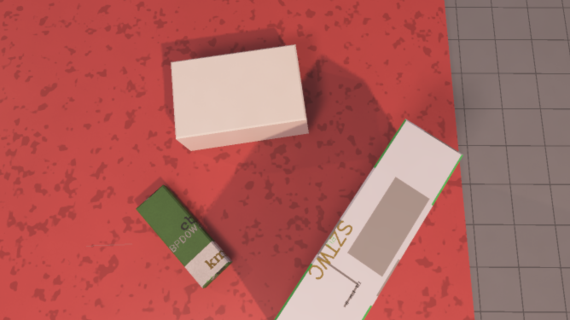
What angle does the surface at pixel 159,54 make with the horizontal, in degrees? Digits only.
0
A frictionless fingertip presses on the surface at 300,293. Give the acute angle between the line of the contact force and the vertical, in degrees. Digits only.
0
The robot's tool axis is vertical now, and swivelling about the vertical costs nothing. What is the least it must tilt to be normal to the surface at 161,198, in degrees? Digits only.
0
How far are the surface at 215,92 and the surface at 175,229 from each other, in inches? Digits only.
2.9
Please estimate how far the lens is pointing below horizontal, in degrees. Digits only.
77
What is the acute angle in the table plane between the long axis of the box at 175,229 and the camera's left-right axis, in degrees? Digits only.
47
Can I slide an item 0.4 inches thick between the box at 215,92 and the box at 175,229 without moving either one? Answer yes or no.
Yes
